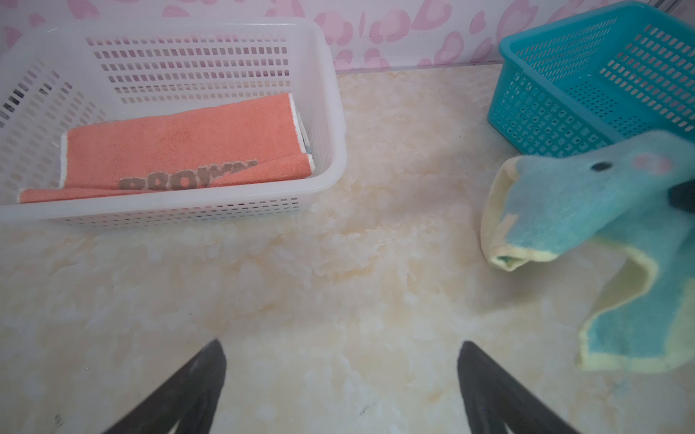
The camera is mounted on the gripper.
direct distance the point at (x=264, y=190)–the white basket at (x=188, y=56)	25.7 cm
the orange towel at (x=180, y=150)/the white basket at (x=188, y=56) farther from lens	the white basket
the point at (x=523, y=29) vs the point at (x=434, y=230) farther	the point at (x=523, y=29)
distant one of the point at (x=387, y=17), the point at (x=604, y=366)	the point at (x=387, y=17)
